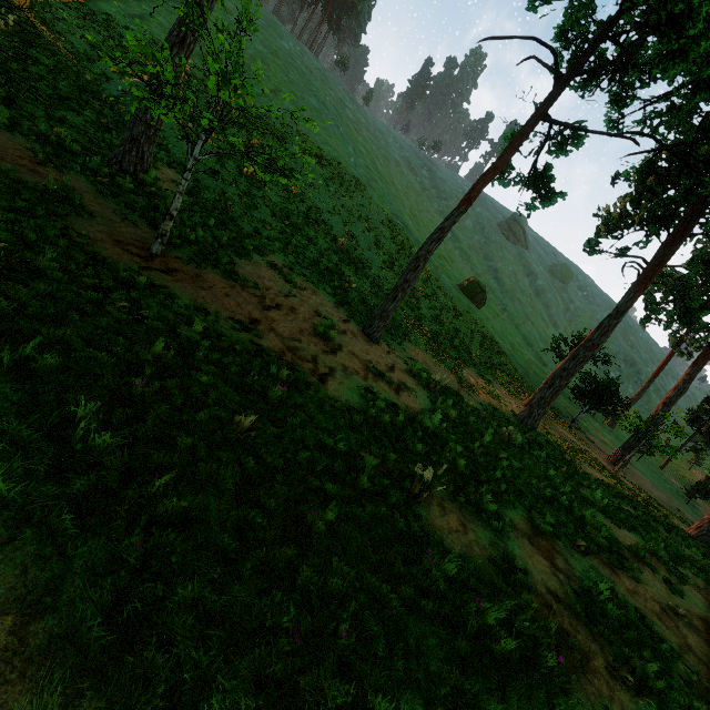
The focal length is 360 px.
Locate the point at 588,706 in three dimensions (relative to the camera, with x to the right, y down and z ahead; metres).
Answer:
(2.91, 4.38, 4.43)

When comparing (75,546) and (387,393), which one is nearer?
(75,546)

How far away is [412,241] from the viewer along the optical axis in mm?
39531

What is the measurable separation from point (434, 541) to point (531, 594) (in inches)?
73.9

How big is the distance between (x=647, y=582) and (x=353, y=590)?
8.50 meters

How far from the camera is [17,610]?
233cm

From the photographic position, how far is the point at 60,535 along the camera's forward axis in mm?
2725

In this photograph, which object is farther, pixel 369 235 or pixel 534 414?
pixel 369 235

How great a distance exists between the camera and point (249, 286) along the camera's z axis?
10094mm

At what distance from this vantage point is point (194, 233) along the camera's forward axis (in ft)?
34.3

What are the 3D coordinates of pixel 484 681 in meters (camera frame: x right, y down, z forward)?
(1.40, 3.53, 3.83)

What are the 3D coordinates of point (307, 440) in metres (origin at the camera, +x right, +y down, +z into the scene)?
(-0.74, 1.35, 5.57)

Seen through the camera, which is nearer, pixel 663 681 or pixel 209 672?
pixel 209 672

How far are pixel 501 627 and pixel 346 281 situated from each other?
16689 millimetres

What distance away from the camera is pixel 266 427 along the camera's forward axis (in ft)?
17.4

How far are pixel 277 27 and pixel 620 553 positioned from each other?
77.8 metres

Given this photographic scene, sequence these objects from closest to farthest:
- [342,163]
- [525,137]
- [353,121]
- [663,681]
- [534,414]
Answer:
[663,681], [525,137], [534,414], [342,163], [353,121]

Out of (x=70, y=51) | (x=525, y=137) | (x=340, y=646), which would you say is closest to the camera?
(x=340, y=646)

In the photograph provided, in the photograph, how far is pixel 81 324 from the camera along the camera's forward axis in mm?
4781

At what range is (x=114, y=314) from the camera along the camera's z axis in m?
5.26

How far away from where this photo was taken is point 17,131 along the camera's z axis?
9242 mm

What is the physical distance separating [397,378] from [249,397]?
21.7ft

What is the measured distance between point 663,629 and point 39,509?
400 inches
